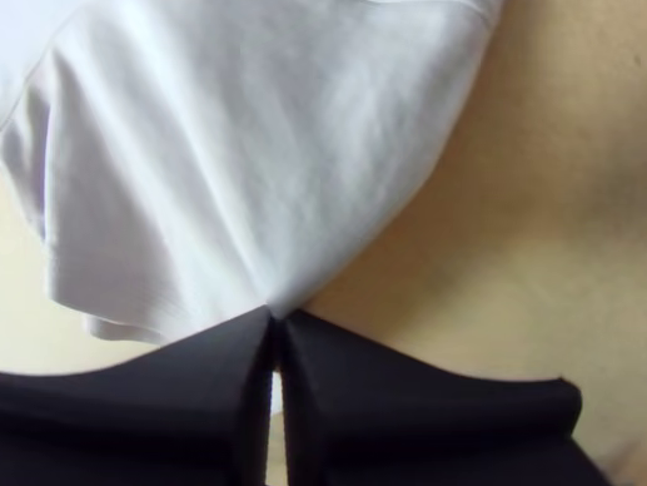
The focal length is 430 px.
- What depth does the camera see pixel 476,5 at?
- I'd estimate 0.102 m.
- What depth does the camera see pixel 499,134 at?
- I'd estimate 0.121 m.
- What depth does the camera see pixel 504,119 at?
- I'd estimate 0.119 m.
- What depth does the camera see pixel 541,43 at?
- I'd estimate 0.108 m.
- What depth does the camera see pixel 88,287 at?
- I'd estimate 0.148 m.
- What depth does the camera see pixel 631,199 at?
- I'd estimate 0.117 m.
